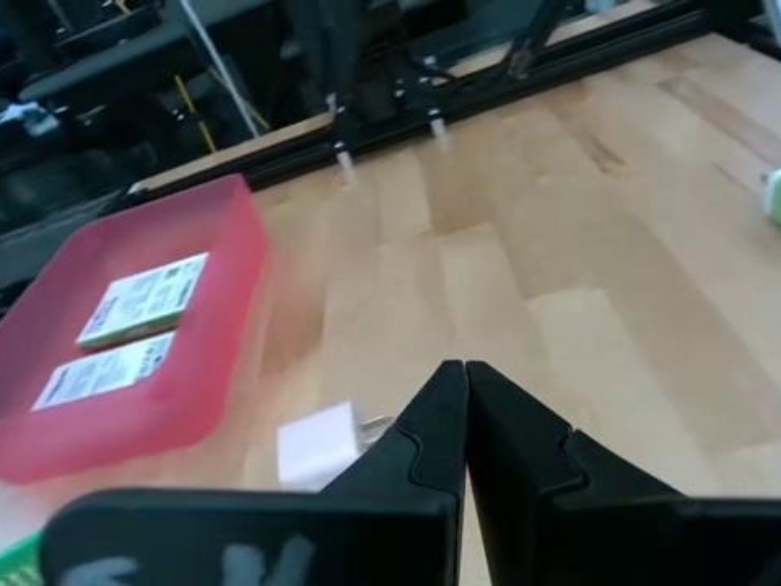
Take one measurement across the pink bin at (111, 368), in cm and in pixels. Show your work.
Real size ≈ 27.7 cm
Edges: (18, 483), (252, 196)
Size in pixels = √((252 - 18)² + (483 - 196)²) = 370 px
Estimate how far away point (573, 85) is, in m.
0.553
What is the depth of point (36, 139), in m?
1.718
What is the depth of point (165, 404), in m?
0.309
